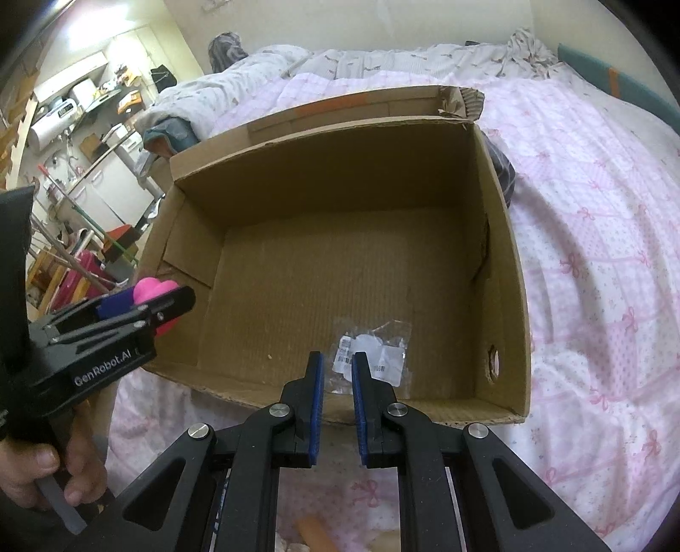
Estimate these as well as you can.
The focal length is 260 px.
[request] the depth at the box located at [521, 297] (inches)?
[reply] Approximately 3.7 in.
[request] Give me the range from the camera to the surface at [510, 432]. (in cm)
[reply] Its depth is about 12.7 cm.
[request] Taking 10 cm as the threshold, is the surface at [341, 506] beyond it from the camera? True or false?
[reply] true
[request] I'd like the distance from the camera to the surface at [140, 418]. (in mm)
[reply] Its depth is about 221 mm.
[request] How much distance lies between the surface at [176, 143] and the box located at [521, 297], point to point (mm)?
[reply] approx 610 mm
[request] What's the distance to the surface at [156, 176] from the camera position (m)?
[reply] The depth is 0.728 m.
